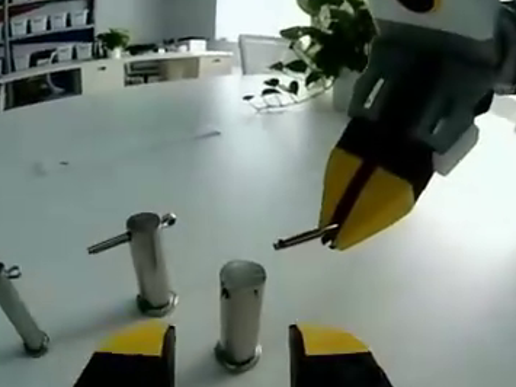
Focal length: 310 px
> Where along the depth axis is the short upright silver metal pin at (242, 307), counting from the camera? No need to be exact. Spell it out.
one hundred twenty-seven millimetres
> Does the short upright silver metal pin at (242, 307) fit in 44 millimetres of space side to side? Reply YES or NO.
YES
